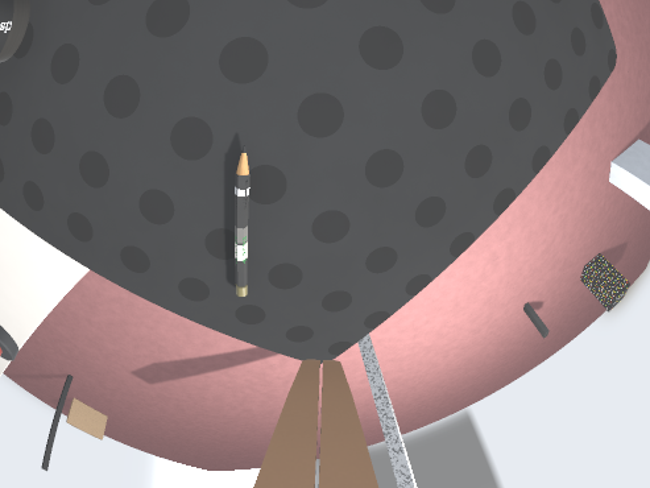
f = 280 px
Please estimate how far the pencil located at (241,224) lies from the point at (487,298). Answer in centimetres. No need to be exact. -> 180 cm
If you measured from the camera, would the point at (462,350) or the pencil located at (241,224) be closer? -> The pencil located at (241,224)
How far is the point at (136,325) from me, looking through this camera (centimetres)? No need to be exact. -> 122 cm
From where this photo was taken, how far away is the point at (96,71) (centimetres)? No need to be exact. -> 9 cm
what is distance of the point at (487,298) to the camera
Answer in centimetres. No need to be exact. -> 155 cm
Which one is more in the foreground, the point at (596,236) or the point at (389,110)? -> The point at (389,110)
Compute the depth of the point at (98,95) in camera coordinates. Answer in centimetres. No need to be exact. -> 10 cm
